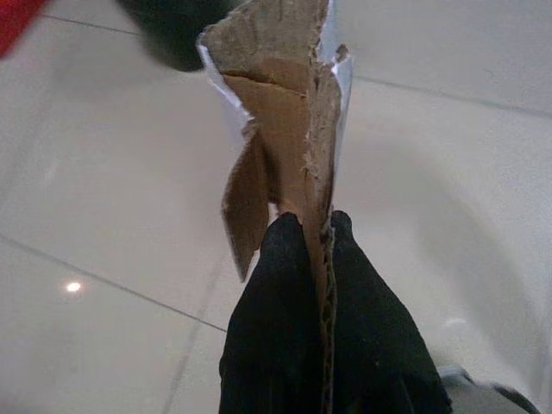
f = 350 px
Measured from the camera, is the point at (499, 240) farther than the point at (128, 29)?

no

Does the point at (141, 302) fall at a range of less than 900 mm from the camera?

yes

Is distance camera to the point at (83, 264) smaller than 1300 mm?

yes

Distance of the point at (418, 215) relative to the point at (499, 240)? Give it in millimeters. Number only.

125

Estimate how far from the lens the point at (461, 247) is. Give it in millimeters. Number only.

545

